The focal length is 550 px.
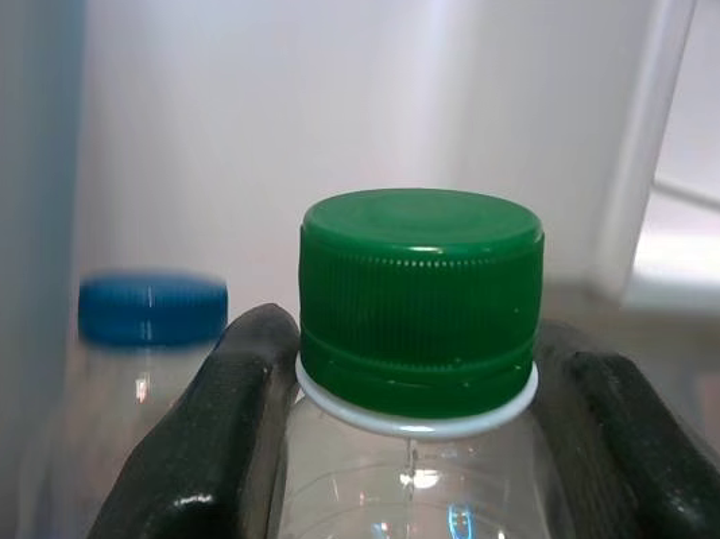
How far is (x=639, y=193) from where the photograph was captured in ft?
0.598

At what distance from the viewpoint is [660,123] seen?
17.9cm

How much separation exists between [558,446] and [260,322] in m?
0.051

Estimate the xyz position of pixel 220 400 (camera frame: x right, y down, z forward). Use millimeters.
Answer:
(-17, 16, 65)

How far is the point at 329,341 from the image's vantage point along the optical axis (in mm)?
67

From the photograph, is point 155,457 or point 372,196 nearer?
point 155,457

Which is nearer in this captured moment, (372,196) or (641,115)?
(372,196)

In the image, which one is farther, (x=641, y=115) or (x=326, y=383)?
(x=641, y=115)

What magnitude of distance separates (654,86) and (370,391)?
0.162 m

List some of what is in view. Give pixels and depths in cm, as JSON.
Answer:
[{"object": "cap", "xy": [422, 299], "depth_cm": 5.9}]

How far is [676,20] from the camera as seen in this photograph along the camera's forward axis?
6.80 inches

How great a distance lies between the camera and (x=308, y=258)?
6.9cm

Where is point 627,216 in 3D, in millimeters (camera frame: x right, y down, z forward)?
(89, -18, 182)

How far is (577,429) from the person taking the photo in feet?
0.218

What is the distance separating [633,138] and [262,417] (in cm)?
16.2

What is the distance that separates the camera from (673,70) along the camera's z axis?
0.578 feet

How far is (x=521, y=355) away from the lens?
0.221 feet

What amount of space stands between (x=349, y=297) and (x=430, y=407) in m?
0.017
